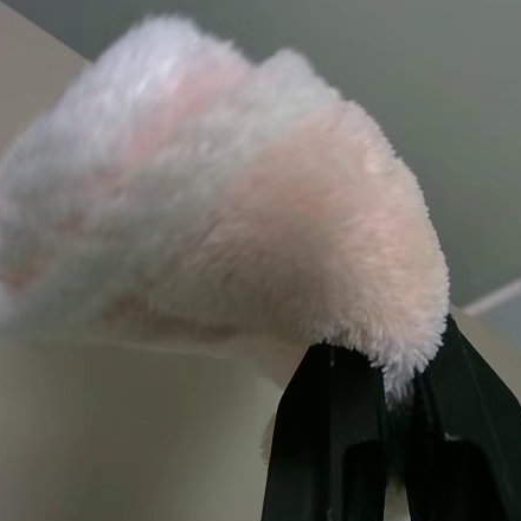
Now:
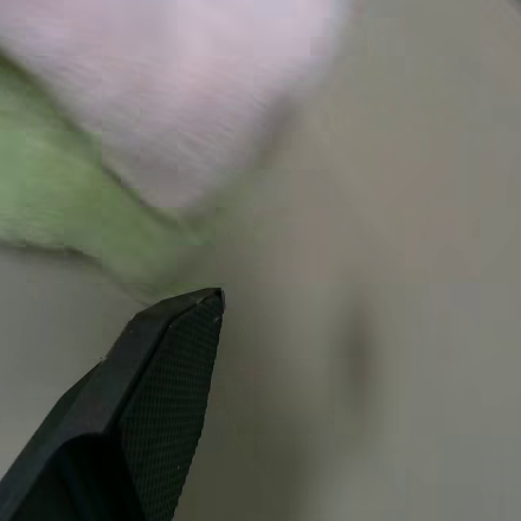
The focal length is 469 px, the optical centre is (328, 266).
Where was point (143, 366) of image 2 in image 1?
on the gripper
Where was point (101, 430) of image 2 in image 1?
on the gripper
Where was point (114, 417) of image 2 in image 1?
on the gripper
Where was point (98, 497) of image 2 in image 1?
on the gripper
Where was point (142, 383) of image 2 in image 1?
on the gripper
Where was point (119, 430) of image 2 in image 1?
on the gripper
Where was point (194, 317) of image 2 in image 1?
on the gripper
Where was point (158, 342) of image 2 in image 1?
on the gripper
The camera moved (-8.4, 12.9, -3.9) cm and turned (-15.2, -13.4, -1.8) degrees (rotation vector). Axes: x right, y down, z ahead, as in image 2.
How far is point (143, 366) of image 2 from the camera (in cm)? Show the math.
Same point in image 1: it moves with the camera, so can't triangulate
Estimated depth ~ 6.7 cm
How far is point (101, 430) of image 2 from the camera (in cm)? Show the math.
Same point in image 1: it moves with the camera, so can't triangulate
Estimated depth ~ 5.7 cm
